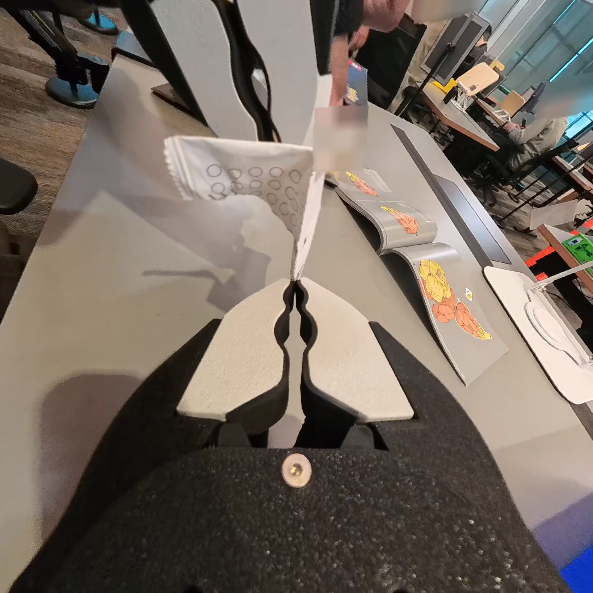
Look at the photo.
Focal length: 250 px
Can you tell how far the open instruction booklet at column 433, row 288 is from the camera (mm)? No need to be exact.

Maybe 301 mm.

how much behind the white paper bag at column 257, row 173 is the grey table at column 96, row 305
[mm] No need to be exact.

69 mm farther.

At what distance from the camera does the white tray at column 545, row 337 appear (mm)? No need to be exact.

Maybe 383 mm.

